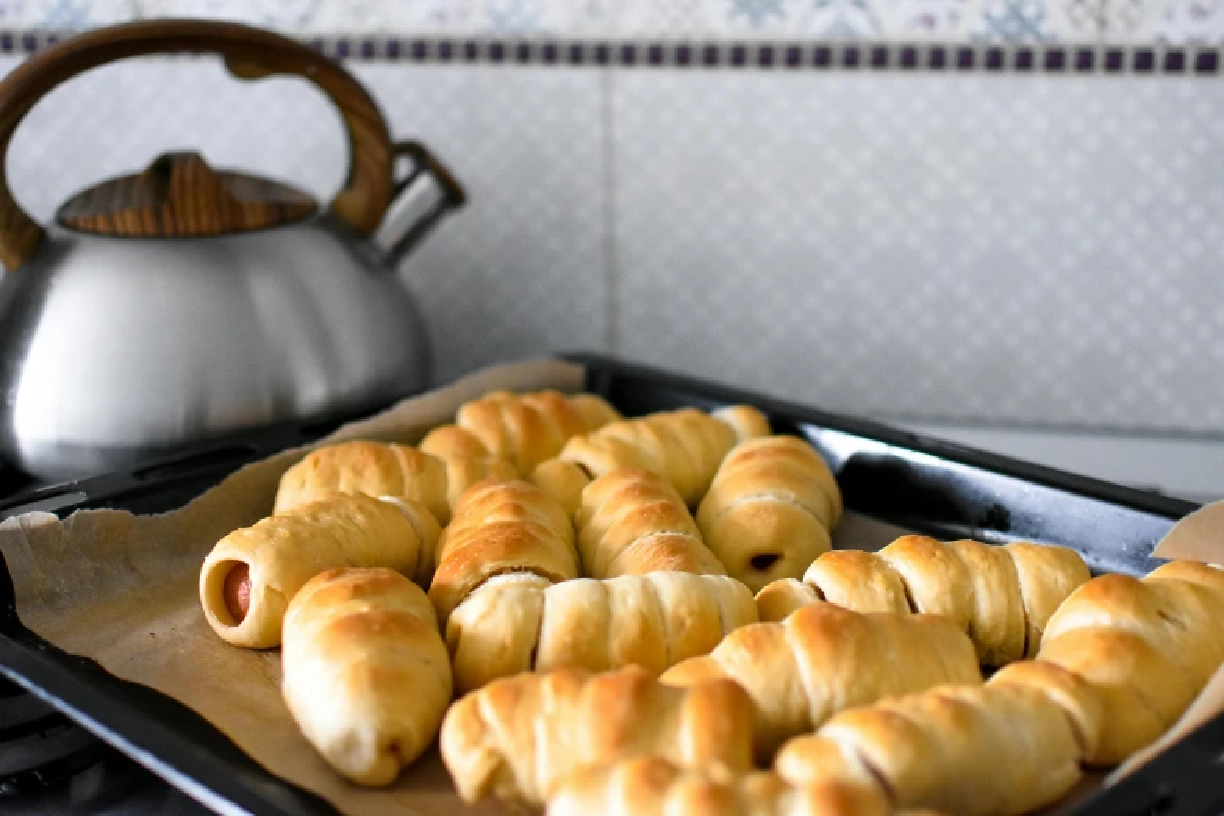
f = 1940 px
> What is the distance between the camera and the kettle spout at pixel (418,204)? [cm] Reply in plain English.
I'd say 96.0cm.
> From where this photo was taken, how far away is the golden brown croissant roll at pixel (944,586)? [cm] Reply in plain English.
Roughly 70.7cm.
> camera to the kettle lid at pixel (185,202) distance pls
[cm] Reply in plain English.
Depth: 85.6cm.
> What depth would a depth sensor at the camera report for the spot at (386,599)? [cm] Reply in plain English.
Close to 68.4cm.
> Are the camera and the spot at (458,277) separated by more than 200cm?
No
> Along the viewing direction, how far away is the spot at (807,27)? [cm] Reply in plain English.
Estimated at 94.0cm.
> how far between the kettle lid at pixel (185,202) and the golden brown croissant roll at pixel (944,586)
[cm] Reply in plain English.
Estimated: 37.7cm.
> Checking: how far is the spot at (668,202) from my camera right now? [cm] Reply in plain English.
I'd say 99.3cm.
